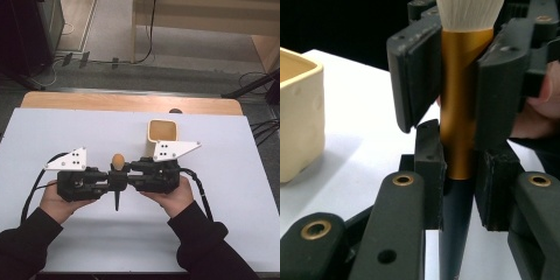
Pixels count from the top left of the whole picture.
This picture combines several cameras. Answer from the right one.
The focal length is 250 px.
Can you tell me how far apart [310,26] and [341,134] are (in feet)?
3.119

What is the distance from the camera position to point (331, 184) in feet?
0.906

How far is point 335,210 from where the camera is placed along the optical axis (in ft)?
0.827

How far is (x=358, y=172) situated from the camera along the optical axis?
0.981ft

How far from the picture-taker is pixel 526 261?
0.068 metres

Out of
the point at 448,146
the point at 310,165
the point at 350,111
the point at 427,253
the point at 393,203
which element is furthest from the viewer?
the point at 350,111

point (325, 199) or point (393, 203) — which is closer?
point (393, 203)

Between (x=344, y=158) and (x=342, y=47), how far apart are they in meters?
0.846

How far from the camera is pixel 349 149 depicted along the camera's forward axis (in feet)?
1.070

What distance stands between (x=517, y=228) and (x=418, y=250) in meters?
0.038

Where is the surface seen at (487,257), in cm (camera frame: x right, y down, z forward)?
(6.5, 11.3, 24.1)

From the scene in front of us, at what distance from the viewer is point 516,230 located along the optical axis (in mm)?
77

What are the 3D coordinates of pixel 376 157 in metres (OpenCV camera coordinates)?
(-0.056, 0.022, 0.325)

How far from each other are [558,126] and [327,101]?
33.8cm

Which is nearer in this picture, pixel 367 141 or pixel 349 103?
pixel 367 141

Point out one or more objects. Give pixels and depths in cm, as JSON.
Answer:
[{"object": "gold ferrule", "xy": [457, 117], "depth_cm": 8.2}]

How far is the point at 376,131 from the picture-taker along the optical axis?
1.208ft

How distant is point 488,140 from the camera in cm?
7.9
